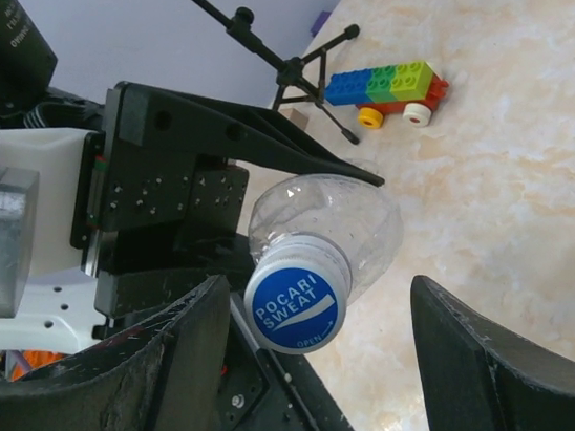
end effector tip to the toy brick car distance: 349 millimetres
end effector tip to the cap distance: 23 millimetres
